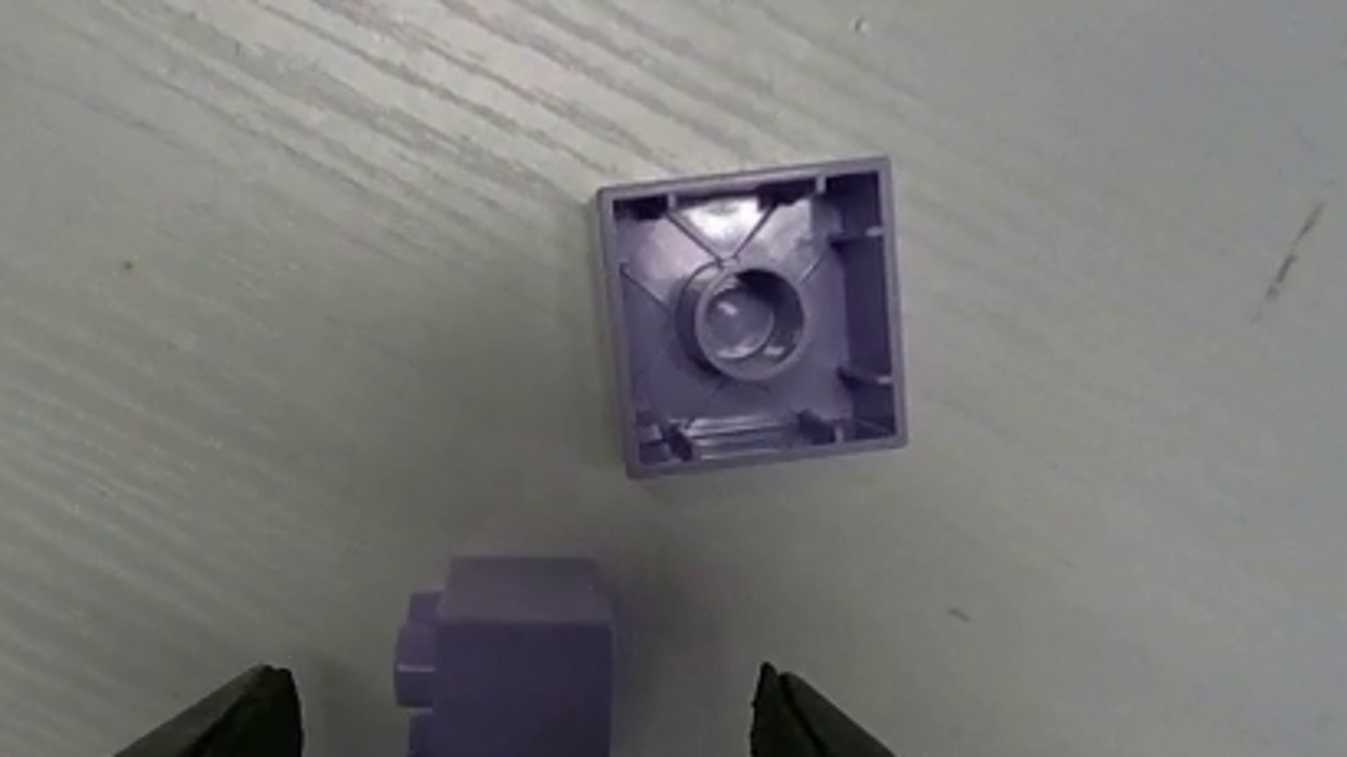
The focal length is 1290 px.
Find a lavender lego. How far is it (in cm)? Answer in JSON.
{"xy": [748, 280], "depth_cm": 14.2}
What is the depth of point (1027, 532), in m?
0.170
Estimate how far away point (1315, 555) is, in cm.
17.3
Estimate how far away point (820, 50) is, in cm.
15.6
